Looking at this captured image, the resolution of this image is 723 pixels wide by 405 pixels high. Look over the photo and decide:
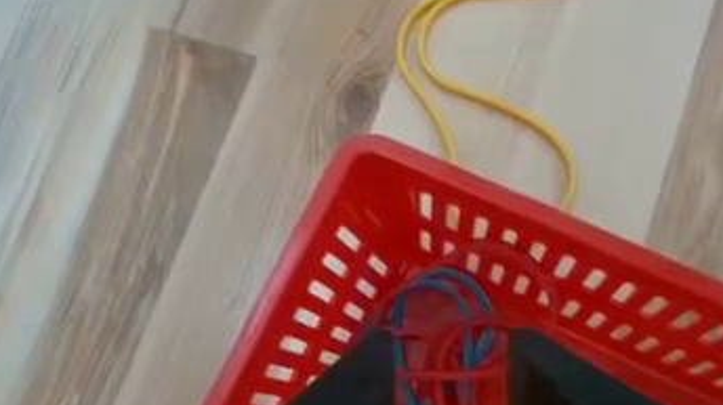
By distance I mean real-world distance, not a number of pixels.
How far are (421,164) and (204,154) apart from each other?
3.78 inches

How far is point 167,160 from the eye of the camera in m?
0.221

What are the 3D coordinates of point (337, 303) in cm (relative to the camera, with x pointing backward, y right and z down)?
(-17.0, -0.6, 2.5)

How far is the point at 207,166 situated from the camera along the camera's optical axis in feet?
0.715

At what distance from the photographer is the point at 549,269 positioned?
0.520ft

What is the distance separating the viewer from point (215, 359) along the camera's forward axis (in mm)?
200

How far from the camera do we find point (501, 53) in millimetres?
214

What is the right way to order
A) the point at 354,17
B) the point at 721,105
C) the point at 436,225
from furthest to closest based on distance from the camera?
1. the point at 354,17
2. the point at 721,105
3. the point at 436,225

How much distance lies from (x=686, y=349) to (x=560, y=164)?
0.066 m

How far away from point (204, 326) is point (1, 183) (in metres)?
0.086

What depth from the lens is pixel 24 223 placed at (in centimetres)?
22.2

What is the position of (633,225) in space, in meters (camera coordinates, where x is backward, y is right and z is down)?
(-0.193, 0.079, 0.007)

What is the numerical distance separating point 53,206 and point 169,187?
0.126 ft

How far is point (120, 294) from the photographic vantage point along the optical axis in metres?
0.210

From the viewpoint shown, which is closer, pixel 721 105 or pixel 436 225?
pixel 436 225

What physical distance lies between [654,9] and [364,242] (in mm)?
121

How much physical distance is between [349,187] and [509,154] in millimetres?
71

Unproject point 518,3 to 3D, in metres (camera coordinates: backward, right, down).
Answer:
(-0.218, 0.050, -0.063)

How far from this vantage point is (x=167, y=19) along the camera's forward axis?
0.772 feet

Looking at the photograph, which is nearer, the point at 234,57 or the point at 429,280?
the point at 429,280

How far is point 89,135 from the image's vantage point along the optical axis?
0.227m

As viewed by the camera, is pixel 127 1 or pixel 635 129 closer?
pixel 635 129

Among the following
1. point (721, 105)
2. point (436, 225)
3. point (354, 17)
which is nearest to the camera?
point (436, 225)
